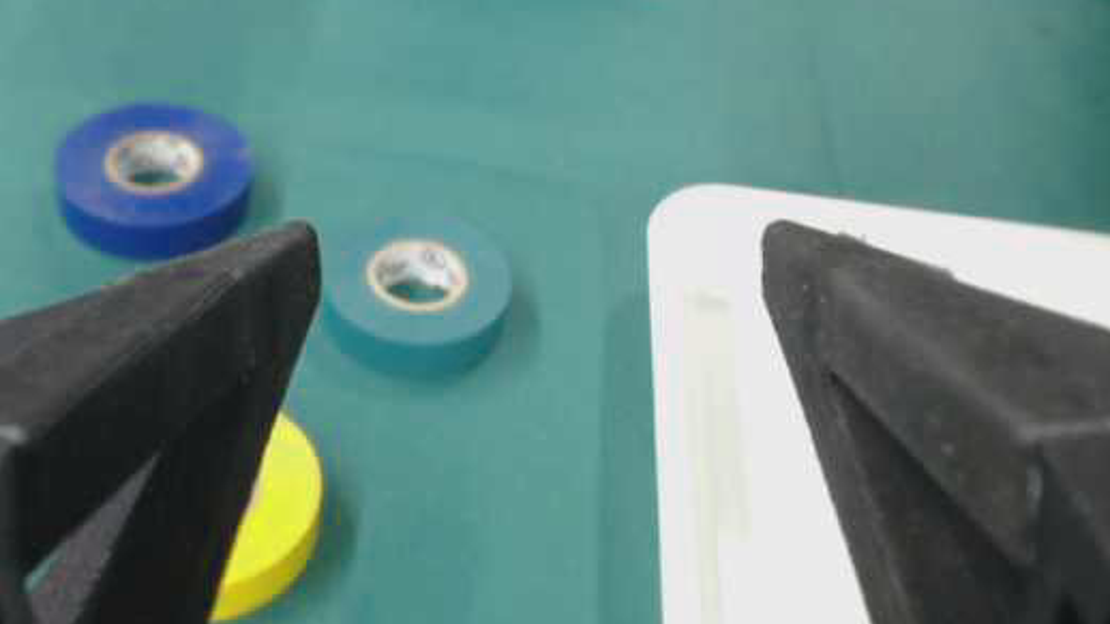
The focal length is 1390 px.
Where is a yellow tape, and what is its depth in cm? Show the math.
Location: (277, 530)
Edges: (252, 609), (308, 442)
Size in the image = √((308 - 252)² + (609 - 442)²) = 176 px
Actual size ≈ 5.3 cm
Distance = focal length × actual size / size in the image = 1390 × 5.3 / 176 = 41.9 cm
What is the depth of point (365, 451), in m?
0.47
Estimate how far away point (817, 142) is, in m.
0.64
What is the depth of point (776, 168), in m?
0.62
